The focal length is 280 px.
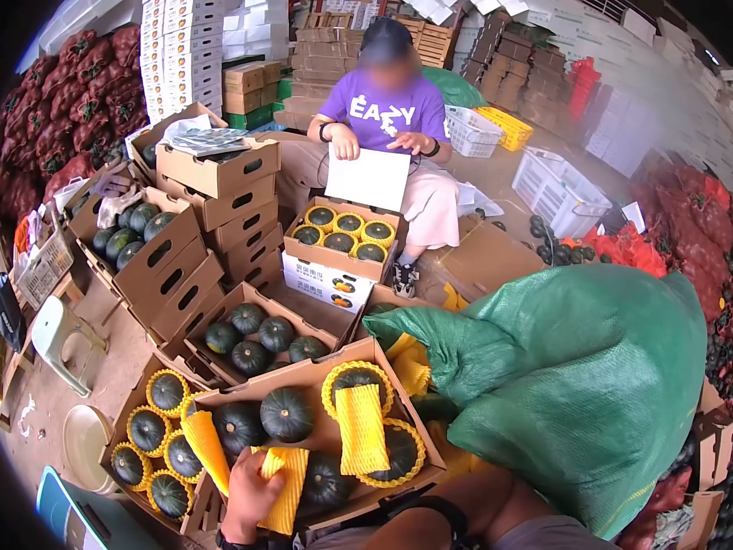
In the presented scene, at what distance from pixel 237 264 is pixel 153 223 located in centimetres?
31.7

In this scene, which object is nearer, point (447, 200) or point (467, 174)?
point (447, 200)

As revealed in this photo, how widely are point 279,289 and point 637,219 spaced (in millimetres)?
2568

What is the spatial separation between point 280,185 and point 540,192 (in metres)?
1.507

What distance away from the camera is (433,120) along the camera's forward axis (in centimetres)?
86.6

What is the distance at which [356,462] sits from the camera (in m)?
0.359

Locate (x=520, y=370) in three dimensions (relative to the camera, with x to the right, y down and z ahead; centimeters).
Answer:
(27.1, 17.3, 43.0)

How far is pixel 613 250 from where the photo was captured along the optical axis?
1.351 metres

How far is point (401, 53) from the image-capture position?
62.2cm

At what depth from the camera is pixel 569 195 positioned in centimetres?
126.2

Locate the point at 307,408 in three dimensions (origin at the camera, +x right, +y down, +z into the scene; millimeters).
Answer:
(-103, 220, 424)

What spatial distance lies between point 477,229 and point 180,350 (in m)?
1.303

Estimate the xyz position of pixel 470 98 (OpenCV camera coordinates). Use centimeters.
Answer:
(93.0, -165.7, 213.0)

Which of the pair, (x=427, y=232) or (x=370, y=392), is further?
(x=427, y=232)

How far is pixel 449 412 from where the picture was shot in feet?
1.706

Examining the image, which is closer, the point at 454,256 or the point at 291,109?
the point at 454,256

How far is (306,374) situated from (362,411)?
10.8cm

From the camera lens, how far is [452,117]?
192.8cm

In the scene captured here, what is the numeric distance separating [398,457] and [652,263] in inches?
79.43

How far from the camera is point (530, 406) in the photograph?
0.281 m

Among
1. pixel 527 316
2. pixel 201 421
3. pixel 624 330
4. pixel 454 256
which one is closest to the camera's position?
pixel 624 330

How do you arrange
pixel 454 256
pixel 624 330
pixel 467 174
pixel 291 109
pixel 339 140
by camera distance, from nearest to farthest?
pixel 624 330 < pixel 339 140 < pixel 454 256 < pixel 291 109 < pixel 467 174

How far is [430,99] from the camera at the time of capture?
0.819 m
